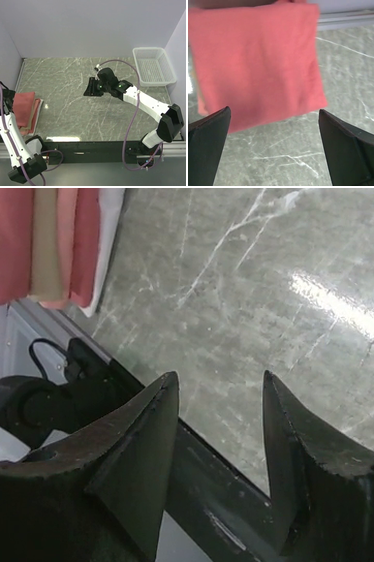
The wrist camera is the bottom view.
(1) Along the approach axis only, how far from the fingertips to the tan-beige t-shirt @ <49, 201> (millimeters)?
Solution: Around 283 mm
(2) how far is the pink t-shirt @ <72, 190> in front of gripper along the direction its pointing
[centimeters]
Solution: Around 29.3 cm
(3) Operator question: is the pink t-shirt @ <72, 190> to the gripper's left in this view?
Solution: Yes
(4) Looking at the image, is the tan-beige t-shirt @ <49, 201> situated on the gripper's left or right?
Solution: Left
